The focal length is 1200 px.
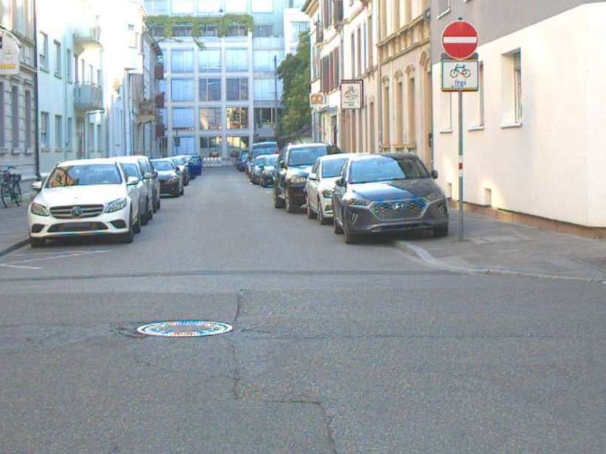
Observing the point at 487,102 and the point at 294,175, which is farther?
the point at 294,175

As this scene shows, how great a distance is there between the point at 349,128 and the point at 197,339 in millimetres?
42993

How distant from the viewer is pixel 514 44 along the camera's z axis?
22493 mm

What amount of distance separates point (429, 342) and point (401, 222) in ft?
36.2

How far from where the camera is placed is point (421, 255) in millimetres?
18320

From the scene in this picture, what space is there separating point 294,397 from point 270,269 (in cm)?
851

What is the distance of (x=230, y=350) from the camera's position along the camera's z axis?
346 inches

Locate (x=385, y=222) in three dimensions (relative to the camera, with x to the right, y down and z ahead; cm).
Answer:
(137, -7, 2011)

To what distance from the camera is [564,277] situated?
47.7ft

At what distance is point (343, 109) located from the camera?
54.1m

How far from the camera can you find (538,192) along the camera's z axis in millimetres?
21123

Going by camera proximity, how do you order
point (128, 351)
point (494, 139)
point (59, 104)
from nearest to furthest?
point (128, 351), point (494, 139), point (59, 104)

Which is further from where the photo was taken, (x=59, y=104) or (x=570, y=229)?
(x=59, y=104)

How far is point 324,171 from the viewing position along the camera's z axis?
27.2m

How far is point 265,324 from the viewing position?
9879mm

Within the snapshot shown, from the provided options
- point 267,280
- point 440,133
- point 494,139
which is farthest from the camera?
point 440,133

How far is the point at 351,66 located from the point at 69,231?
106 feet

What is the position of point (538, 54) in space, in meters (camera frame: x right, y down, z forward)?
(4.08, -2.84, 20.75)

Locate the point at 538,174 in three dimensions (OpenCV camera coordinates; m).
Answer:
(4.10, -0.87, 21.02)

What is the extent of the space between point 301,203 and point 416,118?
16.6 ft

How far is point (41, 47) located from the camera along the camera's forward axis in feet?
137

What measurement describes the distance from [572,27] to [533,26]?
2.33 metres

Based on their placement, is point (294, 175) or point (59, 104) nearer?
point (294, 175)
